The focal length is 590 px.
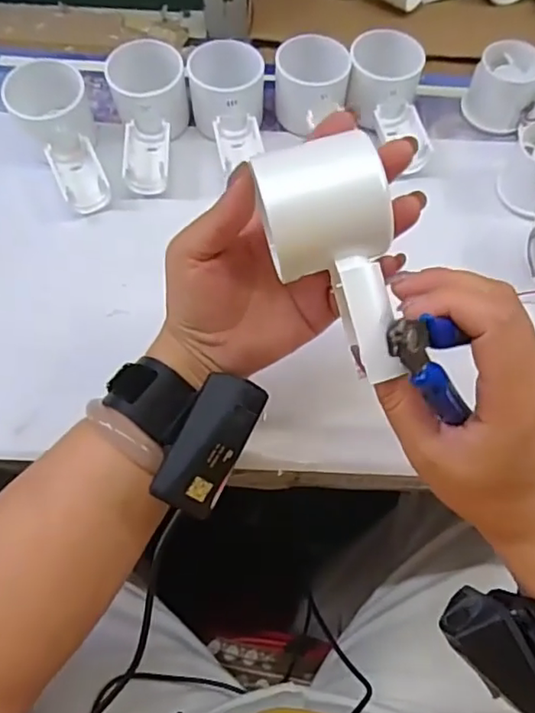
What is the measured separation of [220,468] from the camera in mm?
294

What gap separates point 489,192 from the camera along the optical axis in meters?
0.469

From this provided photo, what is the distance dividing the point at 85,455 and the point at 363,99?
1.154 ft

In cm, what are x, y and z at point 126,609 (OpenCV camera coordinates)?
(-12.1, 21.7, 50.9)

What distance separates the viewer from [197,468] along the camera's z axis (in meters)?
0.290

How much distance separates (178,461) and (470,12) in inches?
21.29

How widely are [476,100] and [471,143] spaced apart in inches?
1.46

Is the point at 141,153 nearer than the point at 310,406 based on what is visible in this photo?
No

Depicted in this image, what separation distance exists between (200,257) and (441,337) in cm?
13.2

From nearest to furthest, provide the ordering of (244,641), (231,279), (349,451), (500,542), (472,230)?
(500,542) < (231,279) < (349,451) < (472,230) < (244,641)

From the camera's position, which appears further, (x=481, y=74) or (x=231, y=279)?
(x=481, y=74)

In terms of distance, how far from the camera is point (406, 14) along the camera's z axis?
1.865 feet

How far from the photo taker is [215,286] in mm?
315

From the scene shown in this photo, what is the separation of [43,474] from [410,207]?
0.748 ft

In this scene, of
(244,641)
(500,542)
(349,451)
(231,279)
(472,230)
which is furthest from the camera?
(244,641)

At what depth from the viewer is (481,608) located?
0.286 metres

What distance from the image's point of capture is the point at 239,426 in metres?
0.297

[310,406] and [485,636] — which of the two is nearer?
[485,636]

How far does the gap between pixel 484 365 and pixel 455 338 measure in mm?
17

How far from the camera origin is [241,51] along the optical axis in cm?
46.4

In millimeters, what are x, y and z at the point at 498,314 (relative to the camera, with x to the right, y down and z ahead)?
(94, -17, 238)

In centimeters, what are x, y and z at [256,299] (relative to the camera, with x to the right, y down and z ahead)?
(-0.6, -3.1, 32.4)

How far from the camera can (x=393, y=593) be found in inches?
20.73
